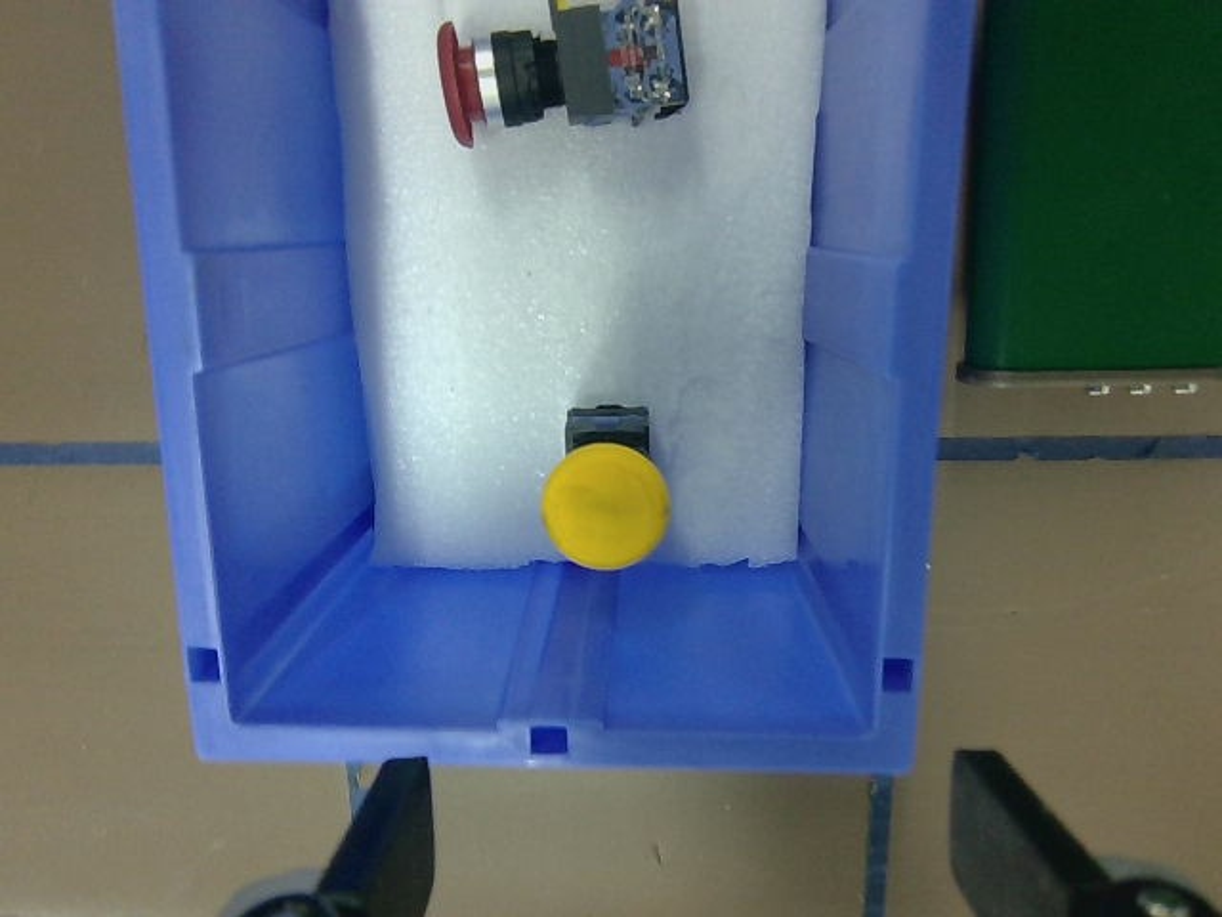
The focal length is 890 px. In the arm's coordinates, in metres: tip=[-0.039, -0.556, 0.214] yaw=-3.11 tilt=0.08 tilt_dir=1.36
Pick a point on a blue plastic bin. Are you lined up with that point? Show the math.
Blue plastic bin: at (270, 383)
Spot straight below the gripper: (661, 520)
Error right in the image ≈ -0.118 m
Error up in the image ≈ 0.062 m
Image right, in the arm's axes = (cos(yaw), sin(yaw)) = (cos(-3.11), sin(-3.11)) = (-1.000, -0.032)
Image up, in the arm's axes = (-sin(yaw), cos(yaw)) = (0.032, -1.000)
Move = error right * image right + error up * image up = -0.118 * (-1.000, -0.032) + 0.062 * (0.032, -1.000) = (0.120, -0.058) m
Goal = tip + move = (-0.039, -0.556) + (0.120, -0.058) = (0.081, -0.614) m
Length of the move = sqrt(0.120^2 + (-0.058)^2) = 0.133 m
Lined up (within 0.02 m)? 0.133 >= 0.02, so no
